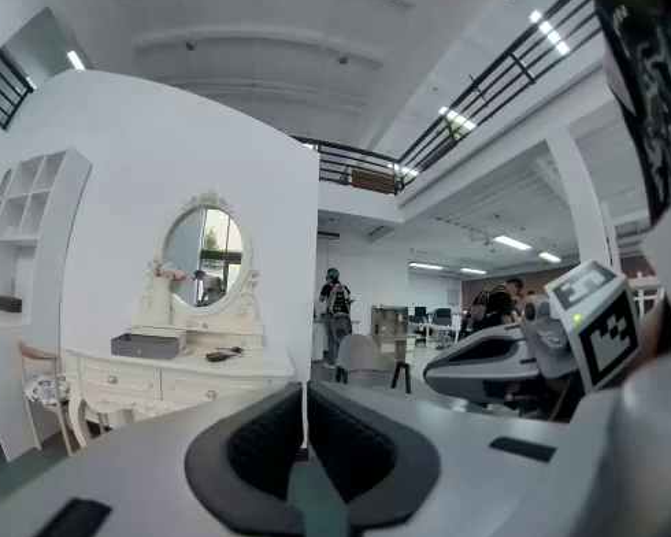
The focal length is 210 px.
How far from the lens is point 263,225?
3.673ft

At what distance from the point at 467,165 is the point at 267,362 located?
8.904 ft

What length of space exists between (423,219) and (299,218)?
2.97 m

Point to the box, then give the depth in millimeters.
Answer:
(145, 345), 508 millimeters

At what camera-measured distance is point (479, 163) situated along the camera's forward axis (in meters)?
1.92

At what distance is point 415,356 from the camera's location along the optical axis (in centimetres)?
452.5

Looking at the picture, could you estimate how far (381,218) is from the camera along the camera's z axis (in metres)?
3.19

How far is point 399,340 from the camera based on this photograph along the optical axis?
14.441ft

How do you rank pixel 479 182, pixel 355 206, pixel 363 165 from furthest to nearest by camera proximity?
pixel 363 165 → pixel 355 206 → pixel 479 182

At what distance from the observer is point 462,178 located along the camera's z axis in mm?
2196

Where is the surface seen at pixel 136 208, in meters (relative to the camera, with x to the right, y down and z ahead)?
(-1.148, -0.385, 0.871)

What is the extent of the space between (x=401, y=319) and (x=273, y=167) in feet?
13.82

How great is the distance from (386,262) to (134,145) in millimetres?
4476

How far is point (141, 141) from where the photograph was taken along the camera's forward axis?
923 mm

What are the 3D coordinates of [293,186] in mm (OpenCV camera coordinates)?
(-249, -512, 1232)

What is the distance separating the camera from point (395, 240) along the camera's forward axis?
472.0 cm

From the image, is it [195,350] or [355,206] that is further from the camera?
[355,206]

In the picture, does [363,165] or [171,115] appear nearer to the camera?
[171,115]
